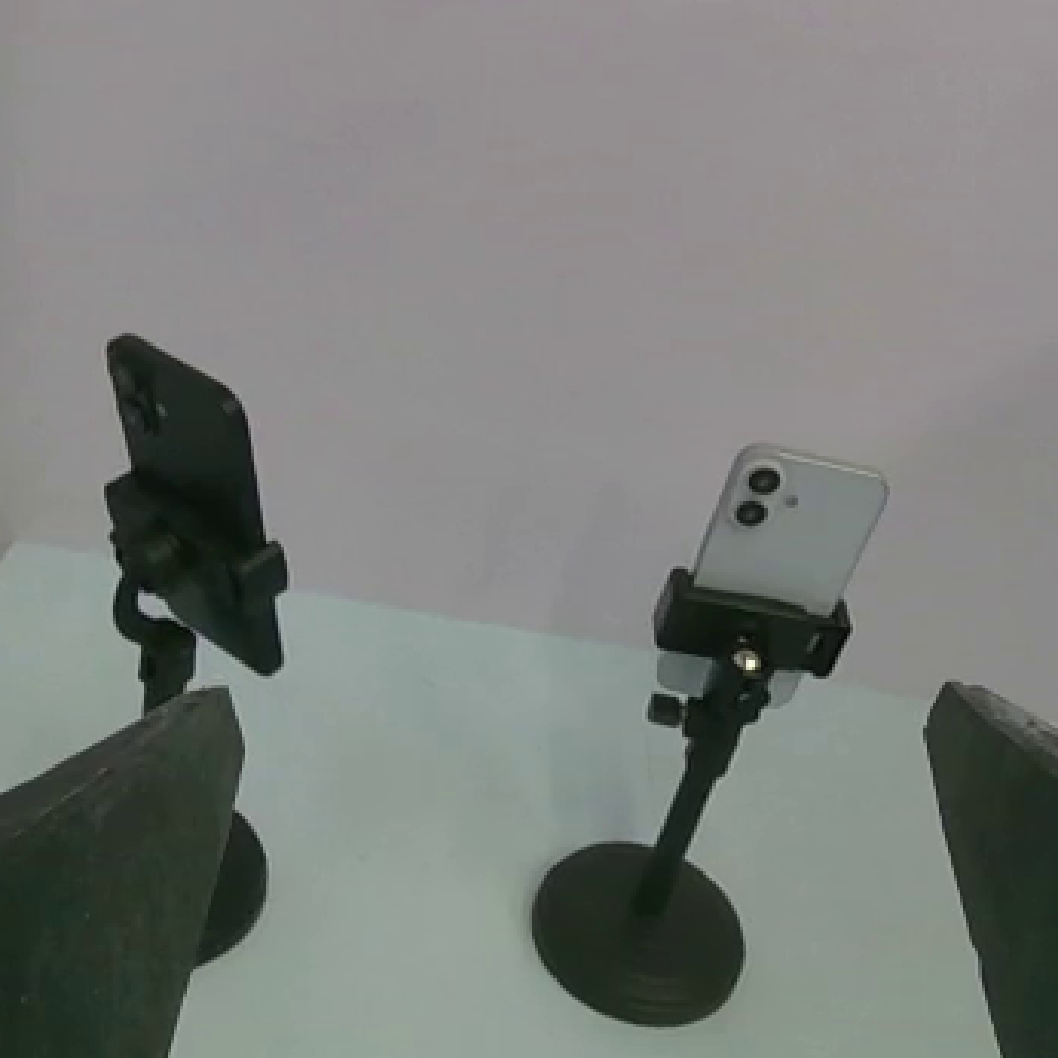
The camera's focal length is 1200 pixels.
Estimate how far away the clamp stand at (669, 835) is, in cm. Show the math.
True size ≈ 21.2 cm
Edge pixels: (612, 1017), (745, 598)
Size in the image = √((745 - 612)² + (1017 - 598)²) = 440 px
Distance from the camera = focal length · true size / size in the image = 1200 · 21.2 / 440 = 57.8 cm
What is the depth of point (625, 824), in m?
0.693
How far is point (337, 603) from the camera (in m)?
0.812
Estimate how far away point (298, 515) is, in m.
0.788
